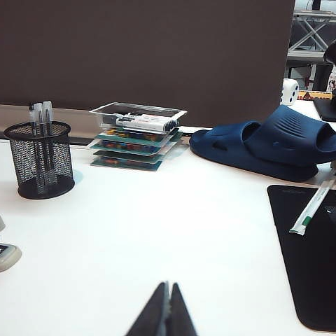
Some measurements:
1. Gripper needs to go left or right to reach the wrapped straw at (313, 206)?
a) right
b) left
a)
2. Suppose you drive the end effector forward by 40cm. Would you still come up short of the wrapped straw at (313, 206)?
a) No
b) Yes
a)
